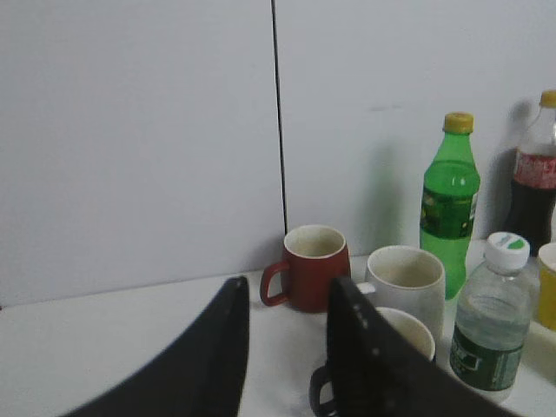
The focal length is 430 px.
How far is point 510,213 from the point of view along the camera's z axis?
628 mm

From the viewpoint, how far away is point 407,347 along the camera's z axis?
3.29 inches

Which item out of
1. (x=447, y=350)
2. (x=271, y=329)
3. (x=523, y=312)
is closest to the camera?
(x=523, y=312)

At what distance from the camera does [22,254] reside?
0.539 metres

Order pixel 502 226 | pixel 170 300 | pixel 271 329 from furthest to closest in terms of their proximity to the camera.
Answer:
pixel 502 226 > pixel 170 300 > pixel 271 329

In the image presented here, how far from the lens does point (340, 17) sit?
1.610 ft

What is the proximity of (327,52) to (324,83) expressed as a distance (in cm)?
3.6

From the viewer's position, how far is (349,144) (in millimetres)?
564

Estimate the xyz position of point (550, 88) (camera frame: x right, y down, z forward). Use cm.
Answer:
(37.0, -14.4, 58.7)

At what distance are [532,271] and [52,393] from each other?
1.965 feet

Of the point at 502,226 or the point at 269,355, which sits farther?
the point at 502,226

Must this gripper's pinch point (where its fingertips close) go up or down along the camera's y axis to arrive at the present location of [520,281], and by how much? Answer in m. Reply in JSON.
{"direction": "down", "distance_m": 0.038}

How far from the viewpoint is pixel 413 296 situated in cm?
43.6

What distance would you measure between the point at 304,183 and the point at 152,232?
21.1 centimetres

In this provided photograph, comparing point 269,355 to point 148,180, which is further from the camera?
point 148,180

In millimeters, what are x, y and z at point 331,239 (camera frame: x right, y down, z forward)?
(69, 59, 554)

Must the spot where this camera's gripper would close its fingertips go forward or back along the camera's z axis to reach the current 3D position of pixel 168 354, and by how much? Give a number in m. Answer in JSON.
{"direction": "back", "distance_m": 0.041}

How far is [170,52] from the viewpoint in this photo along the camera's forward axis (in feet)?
1.552

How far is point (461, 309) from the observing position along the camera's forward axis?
0.388 m

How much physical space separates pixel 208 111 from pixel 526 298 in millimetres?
375

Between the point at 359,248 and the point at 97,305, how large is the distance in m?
0.372

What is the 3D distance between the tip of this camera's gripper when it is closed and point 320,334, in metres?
0.400

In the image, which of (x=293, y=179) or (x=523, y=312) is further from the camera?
(x=293, y=179)

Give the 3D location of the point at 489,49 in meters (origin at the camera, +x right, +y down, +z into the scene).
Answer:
(0.267, -0.182, 0.545)

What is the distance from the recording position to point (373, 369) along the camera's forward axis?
0.075 meters

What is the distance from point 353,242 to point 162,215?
0.910 feet

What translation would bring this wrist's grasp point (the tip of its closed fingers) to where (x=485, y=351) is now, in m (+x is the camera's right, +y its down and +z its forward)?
(0.177, 0.102, 0.255)
